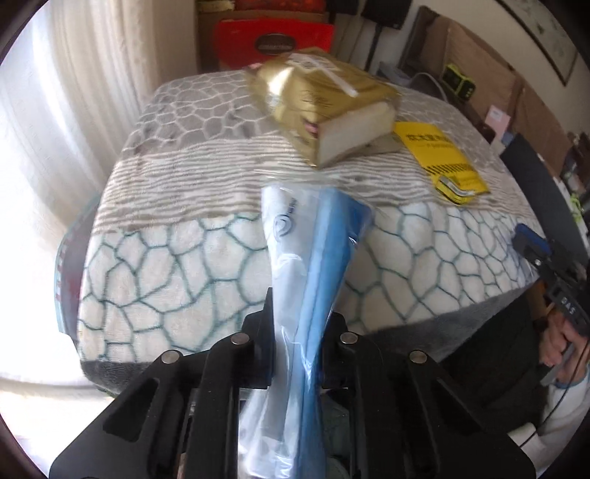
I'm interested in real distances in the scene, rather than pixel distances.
The straight-line distance between the point at 264,92 and the point at 321,168 is nine centimetres.
Taking depth into account, the point at 433,153 and the point at 369,167 are ten centimetres apart.
The nearer to the camera, of the point at 369,167 and the point at 330,422, is the point at 330,422.
The z-distance from the camera to the point at 433,153 is twenty-two centimetres.
